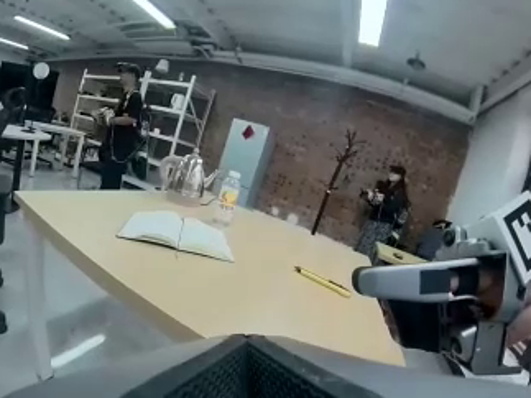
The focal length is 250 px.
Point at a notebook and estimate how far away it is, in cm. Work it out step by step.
Position in the image: (156, 227)
Edges: (128, 220), (228, 243)
Size in pixels = √((228 - 128)² + (243 - 220)²) = 103 px
Physical size ≈ 27.7 cm
Depth = focal length × physical size / size in pixels = 250 × 27.7 / 103 = 67.2 cm
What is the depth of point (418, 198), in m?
2.881
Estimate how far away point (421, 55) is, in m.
2.097
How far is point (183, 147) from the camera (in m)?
3.962
